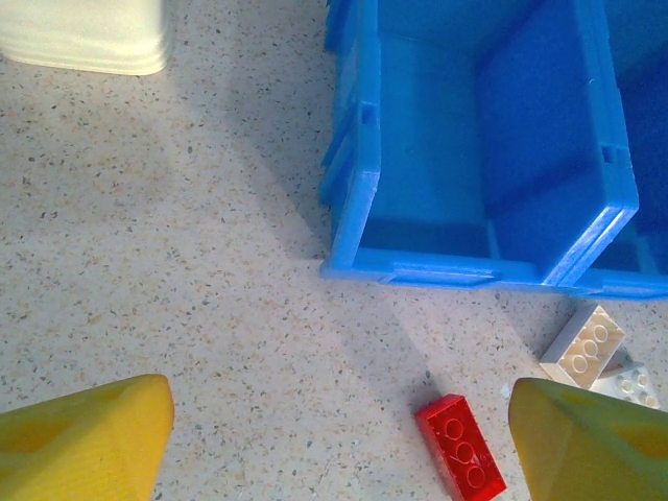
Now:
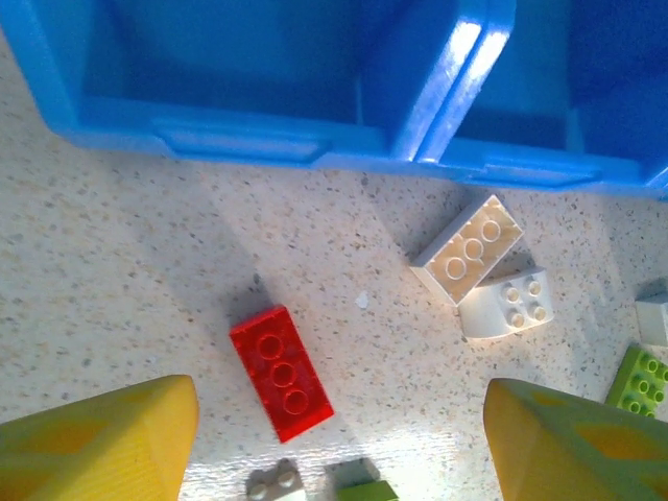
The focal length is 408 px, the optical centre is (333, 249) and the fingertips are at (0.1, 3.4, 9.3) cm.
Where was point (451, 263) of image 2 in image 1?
[576, 359]
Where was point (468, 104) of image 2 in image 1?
[601, 250]
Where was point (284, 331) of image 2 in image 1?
[464, 416]
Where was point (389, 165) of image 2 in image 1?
[529, 287]
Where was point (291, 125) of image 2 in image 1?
[477, 263]
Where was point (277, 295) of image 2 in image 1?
[443, 387]
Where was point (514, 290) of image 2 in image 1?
[626, 382]
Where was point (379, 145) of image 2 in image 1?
[534, 275]
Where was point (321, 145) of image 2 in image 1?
[495, 276]
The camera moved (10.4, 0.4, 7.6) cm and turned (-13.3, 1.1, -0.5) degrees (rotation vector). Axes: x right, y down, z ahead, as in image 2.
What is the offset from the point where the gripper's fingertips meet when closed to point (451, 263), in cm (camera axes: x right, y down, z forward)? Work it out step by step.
Same point in image 1: (576, 359)
Lens distortion: small
With the camera's turn undone = (576, 359) rotated by (13.3, -1.1, 0.5) degrees = (557, 263)
Shift in x = 557 − 451 = 106 px
Pixels from centre = 557 − 333 = 224 px
Depth = (focal length × move right − pixels from centre × move ahead) / shift = (408 × 10.4 − 224 × 7.6) / 106 = (4243.2 − 1702.4) / 106 = 2540.8 / 106 = 24.0 cm
Right of the camera = (x − centre x) × depth / focal length = (451 − 333) × 24.0 / 408 = 6.9 cm
Down from the camera = (y − centre y) × depth / focal length = (263 − 249) × 24.0 / 408 = 0.8 cm
From the fingertips = (right, down, depth) − fingertips = (6.9, 0.8, 24.0) − (0.1, 3.4, 9.3) = (6.8, -2.6, 14.7) cm
Between the fingers? no
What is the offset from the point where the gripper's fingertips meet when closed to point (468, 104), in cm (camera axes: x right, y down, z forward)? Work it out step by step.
Same point in image 1: (601, 250)
Lens distortion: small
With the camera's turn undone = (601, 250) rotated by (13.3, -1.1, 0.5) degrees = (597, 157)
Shift in x = 597 − 468 = 129 px
Pixels from centre = 597 − 333 = 264 px
Depth = (focal length × move right − pixels from centre × move ahead) / shift = (408 × 10.4 − 264 × 7.6) / 129 = (4243.2 − 2006.4) / 129 = 2236.8 / 129 = 17.3 cm
Right of the camera = (x − centre x) × depth / focal length = (468 − 333) × 17.3 / 408 = 5.7 cm
Down from the camera = (y − centre y) × depth / focal length = (104 − 249) × 17.3 / 408 = -6.1 cm
From the fingertips = (right, down, depth) − fingertips = (5.7, -6.1, 17.3) − (0.1, 3.4, 9.3) = (5.6, -9.5, 8.0) cm
Between the fingers? no
